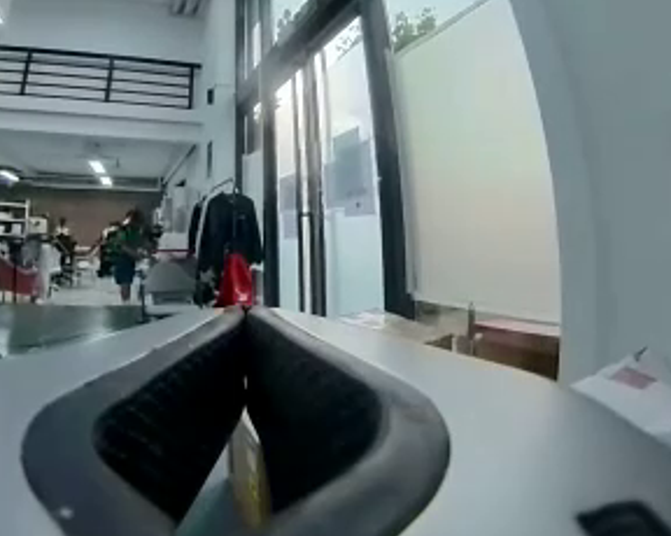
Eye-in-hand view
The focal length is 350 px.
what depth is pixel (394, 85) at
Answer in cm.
169 cm
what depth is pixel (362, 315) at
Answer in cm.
163 cm
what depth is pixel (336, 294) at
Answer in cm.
234 cm
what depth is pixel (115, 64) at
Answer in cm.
380 cm
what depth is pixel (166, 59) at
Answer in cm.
424 cm
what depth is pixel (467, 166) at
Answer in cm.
144 cm
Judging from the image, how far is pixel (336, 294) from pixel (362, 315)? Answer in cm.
71 cm
